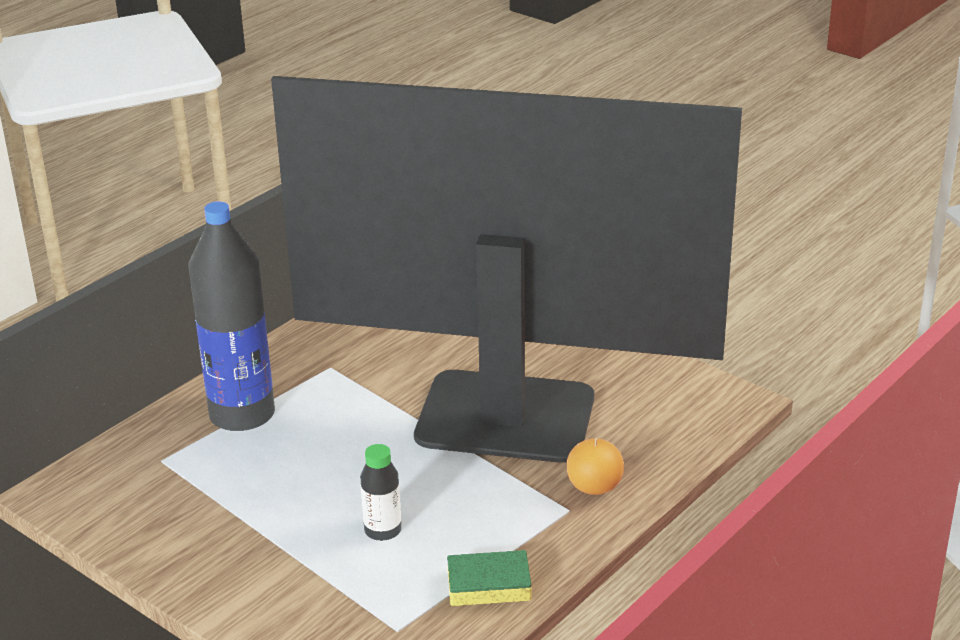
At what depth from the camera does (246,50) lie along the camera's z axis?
15.304 feet

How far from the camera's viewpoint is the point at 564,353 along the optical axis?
89.68 inches

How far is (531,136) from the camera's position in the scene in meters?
1.913

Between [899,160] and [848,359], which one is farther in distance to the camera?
[899,160]

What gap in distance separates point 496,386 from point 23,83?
1746mm

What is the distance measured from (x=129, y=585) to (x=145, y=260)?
1.845 ft

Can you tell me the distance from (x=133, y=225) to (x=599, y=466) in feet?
6.970

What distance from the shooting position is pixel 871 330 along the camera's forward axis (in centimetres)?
339.9

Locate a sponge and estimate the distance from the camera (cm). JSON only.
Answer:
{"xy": [489, 577], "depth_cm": 185.3}

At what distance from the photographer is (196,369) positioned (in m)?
2.442

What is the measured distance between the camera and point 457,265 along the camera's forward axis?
2031 mm

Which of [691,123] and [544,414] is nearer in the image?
[691,123]

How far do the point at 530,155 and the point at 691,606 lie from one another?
624mm

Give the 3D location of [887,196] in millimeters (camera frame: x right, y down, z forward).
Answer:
(969, -294, 3876)

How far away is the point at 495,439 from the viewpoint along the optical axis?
209.5 centimetres

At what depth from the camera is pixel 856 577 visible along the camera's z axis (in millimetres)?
1881

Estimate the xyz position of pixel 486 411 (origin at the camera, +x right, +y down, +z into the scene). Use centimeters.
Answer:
(0.8, 11.9, 211.3)

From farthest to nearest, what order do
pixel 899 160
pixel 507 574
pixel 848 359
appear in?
pixel 899 160, pixel 848 359, pixel 507 574
